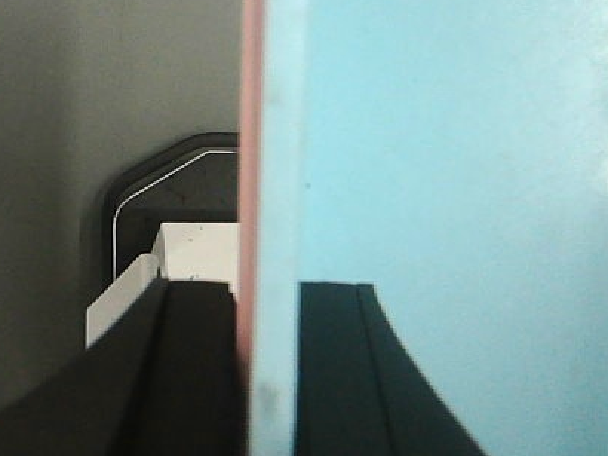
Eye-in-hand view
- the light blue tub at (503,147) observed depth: 18.0cm
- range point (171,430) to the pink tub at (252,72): 4.6cm
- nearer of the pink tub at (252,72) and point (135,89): the pink tub at (252,72)
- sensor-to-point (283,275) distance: 9.2cm
